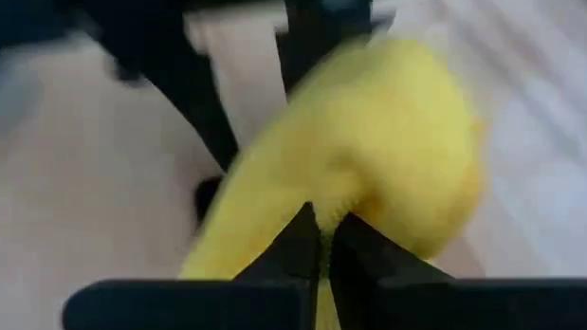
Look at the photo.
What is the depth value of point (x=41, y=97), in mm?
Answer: approximately 166 mm
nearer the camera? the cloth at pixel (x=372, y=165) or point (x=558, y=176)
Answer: the cloth at pixel (x=372, y=165)
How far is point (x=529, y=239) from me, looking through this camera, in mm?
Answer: approximately 168 mm
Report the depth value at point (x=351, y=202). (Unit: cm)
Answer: approximately 9.0 cm
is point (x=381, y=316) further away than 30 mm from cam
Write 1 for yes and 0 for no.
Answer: 1
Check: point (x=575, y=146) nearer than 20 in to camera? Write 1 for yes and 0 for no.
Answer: 1
